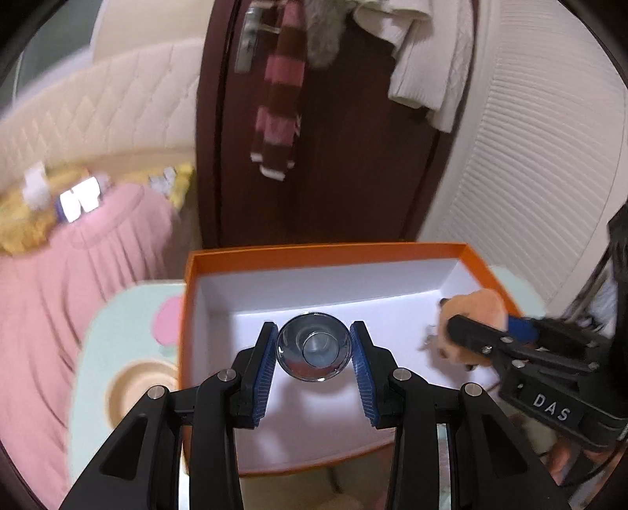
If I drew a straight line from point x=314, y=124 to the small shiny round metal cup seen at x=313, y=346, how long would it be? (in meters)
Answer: 0.641 m
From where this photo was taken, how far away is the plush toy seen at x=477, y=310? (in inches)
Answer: 5.0 in
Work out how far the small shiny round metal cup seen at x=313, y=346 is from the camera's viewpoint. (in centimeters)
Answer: 10.7 cm
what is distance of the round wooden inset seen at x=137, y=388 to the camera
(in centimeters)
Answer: 13.2 cm
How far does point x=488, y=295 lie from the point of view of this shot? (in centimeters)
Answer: 13.1 cm
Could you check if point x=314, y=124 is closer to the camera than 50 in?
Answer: yes
